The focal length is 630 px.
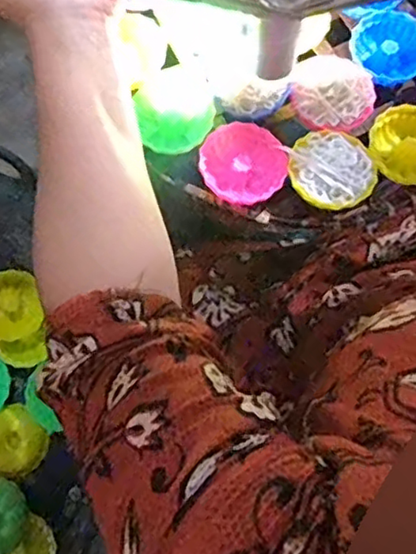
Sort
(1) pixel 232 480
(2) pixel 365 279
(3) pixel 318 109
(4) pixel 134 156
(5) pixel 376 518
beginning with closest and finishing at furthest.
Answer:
(5) pixel 376 518
(1) pixel 232 480
(4) pixel 134 156
(3) pixel 318 109
(2) pixel 365 279

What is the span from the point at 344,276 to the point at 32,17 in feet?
1.294

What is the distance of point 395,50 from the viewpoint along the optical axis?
1.564 ft

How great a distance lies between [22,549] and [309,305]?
330 millimetres

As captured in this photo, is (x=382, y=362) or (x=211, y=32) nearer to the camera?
(x=382, y=362)

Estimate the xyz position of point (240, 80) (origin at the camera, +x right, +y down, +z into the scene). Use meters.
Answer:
(0.027, -0.161, 0.497)

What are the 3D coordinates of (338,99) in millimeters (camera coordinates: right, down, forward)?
(96, -130, 449)

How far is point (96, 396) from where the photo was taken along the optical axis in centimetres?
30.8

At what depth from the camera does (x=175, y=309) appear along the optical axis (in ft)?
1.142

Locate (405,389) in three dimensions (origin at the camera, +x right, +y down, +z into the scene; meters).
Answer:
(0.089, 0.050, 0.296)

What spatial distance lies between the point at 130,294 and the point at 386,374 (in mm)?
133

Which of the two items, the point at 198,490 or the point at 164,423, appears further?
the point at 164,423

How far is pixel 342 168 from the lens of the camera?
17.04 inches

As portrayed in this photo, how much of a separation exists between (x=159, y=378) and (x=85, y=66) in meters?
0.184

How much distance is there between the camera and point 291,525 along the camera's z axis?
22.1 centimetres

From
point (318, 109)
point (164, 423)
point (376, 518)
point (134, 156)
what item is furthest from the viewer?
point (318, 109)

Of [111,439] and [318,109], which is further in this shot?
[318,109]

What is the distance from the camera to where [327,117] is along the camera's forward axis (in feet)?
1.479

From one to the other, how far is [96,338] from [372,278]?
357 millimetres

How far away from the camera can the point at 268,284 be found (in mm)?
622

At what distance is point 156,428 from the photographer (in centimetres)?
27.3

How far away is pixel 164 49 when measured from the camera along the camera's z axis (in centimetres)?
47.7

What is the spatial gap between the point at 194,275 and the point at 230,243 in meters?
0.055
